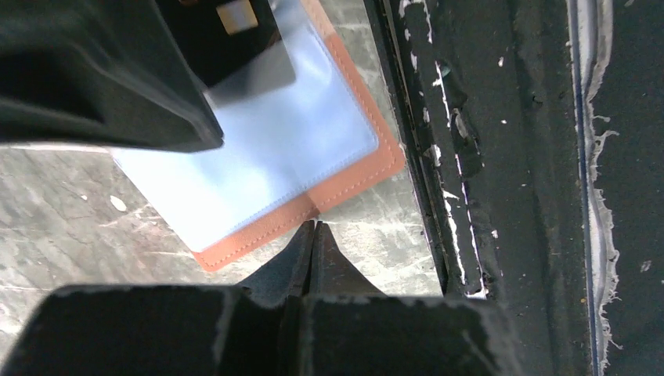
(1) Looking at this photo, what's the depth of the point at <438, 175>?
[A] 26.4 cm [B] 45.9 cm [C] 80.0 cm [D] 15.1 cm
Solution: [D] 15.1 cm
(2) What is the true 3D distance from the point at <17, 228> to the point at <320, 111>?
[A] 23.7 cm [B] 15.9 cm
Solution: [B] 15.9 cm
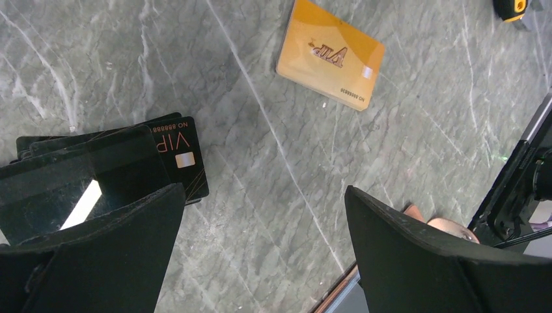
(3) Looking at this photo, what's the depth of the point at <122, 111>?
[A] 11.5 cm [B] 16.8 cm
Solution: [B] 16.8 cm
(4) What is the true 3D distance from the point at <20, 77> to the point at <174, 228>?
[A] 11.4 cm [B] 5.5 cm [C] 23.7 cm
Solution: [A] 11.4 cm
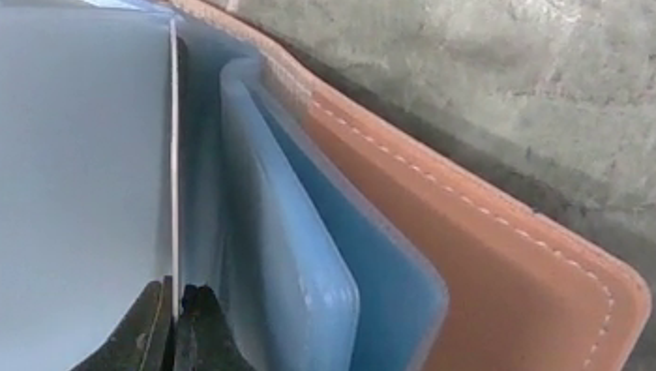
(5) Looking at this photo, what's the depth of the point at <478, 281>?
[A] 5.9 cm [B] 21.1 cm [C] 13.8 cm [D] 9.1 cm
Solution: [C] 13.8 cm
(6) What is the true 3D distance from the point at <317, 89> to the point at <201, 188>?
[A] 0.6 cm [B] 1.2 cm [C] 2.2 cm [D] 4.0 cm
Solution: [D] 4.0 cm
